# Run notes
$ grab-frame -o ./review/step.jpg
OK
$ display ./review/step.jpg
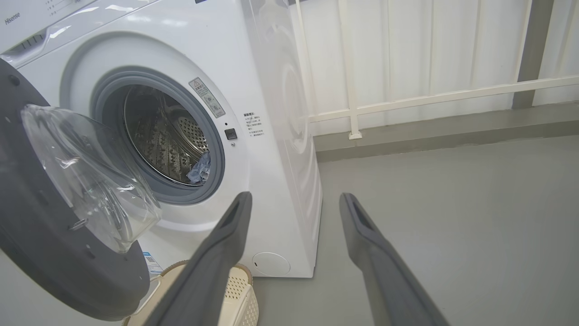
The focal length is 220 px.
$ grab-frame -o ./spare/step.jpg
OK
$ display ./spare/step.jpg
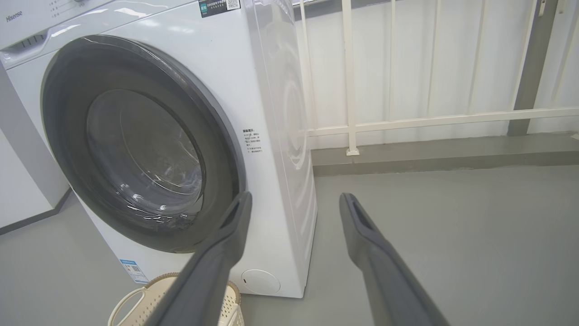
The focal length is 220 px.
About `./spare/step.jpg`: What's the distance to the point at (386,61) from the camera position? 1.157 m
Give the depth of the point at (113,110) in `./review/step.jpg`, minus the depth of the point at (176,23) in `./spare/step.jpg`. 0.182 m
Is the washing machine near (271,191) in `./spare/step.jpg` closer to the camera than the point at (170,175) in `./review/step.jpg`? Yes
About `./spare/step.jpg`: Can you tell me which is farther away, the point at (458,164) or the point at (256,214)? The point at (458,164)
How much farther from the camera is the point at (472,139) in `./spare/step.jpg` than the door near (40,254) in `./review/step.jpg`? 1.068 m
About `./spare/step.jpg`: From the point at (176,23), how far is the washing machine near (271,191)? 0.328 m
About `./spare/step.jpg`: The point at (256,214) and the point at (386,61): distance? 1.130 m
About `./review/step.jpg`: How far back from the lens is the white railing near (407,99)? 1.210 m
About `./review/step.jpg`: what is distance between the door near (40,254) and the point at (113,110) 0.434 m
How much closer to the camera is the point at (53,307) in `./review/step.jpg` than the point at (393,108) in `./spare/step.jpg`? 0.465 m
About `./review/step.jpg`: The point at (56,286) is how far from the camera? 0.230 m
